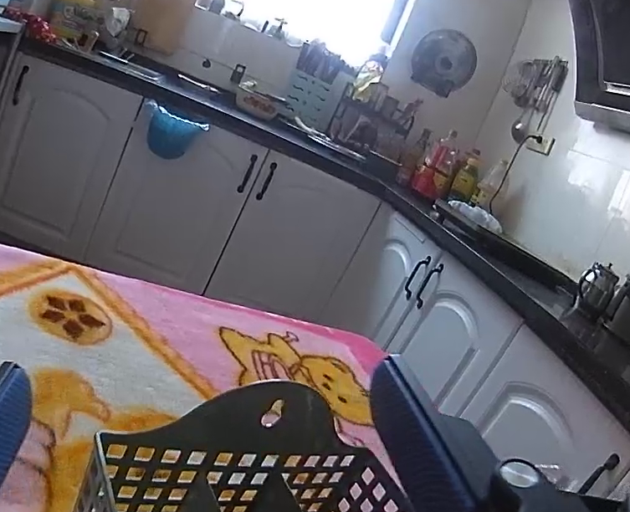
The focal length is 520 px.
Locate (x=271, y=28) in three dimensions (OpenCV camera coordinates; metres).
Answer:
(-0.144, -0.921, 1.953)

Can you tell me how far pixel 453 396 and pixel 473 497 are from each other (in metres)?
1.044

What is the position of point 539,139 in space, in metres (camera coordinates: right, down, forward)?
(0.902, -0.437, 1.867)

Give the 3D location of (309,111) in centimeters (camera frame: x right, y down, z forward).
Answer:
(-0.7, -57.8, 203.6)

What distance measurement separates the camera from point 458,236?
1.260 meters

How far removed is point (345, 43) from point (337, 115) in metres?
0.347

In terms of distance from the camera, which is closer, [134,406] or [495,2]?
[134,406]

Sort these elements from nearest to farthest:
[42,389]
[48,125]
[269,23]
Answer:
[42,389]
[48,125]
[269,23]

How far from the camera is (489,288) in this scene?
1.078m

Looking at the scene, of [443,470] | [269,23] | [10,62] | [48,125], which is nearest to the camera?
[443,470]

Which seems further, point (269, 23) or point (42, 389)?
point (269, 23)

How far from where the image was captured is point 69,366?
1.343 feet

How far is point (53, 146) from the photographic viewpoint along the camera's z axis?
4.535 feet

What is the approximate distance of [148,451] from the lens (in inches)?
9.22

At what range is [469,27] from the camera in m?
2.085

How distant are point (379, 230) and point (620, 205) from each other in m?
0.806

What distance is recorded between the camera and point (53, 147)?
4.533ft

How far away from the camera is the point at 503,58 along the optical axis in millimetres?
2150

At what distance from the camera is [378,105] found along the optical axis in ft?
6.706

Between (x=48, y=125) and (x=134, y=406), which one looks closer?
(x=134, y=406)

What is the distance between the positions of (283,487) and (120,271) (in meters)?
1.458

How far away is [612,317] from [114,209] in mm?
1456

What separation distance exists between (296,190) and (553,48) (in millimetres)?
1319
